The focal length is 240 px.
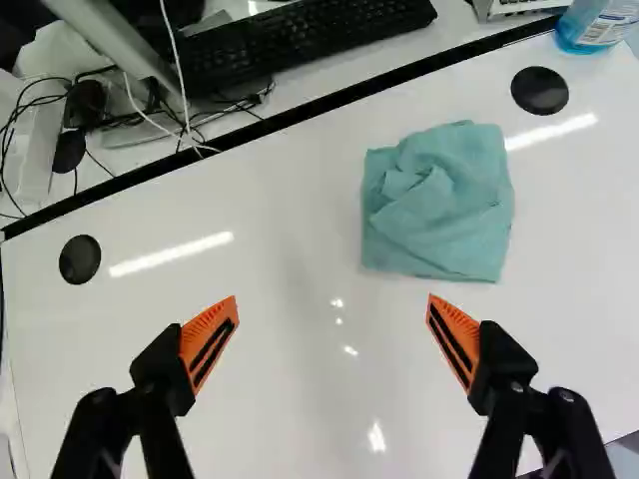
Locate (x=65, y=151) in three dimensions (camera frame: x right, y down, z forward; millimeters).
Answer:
(-505, -186, 443)

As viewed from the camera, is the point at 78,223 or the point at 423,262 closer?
the point at 423,262

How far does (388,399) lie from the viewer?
329mm

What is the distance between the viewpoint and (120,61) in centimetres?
30.6

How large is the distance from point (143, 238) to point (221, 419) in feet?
1.051

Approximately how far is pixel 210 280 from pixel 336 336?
220 mm

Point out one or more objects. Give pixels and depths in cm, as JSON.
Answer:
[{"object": "towel", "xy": [437, 204], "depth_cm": 32.3}, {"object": "black disc", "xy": [539, 90], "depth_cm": 37.1}]

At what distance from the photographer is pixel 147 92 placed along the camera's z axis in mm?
368

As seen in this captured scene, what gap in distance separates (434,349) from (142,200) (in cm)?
53.6

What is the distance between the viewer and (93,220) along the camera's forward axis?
1.393 feet

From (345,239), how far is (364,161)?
13.1 cm

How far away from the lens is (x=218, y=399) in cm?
35.5

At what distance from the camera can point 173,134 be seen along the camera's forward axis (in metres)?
0.393

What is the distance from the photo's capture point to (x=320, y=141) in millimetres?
401

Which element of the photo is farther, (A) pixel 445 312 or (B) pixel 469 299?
(B) pixel 469 299

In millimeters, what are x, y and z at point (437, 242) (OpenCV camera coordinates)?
(152, -7, 334)

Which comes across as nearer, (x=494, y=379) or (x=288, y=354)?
(x=494, y=379)

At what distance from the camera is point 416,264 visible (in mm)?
343
